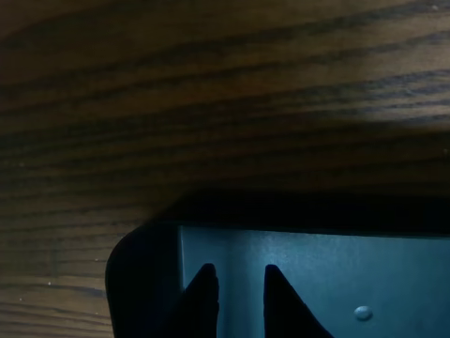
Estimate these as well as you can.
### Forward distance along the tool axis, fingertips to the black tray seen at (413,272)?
about 0.028 metres

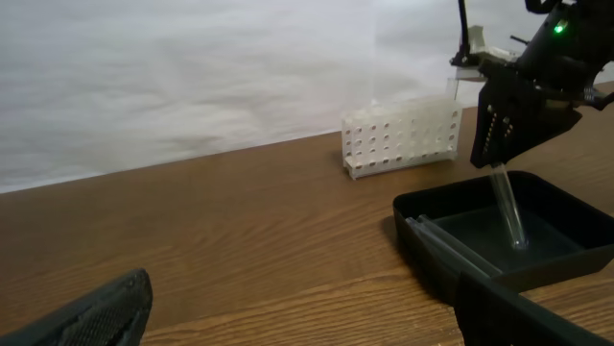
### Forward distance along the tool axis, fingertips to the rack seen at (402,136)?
about 0.391 metres

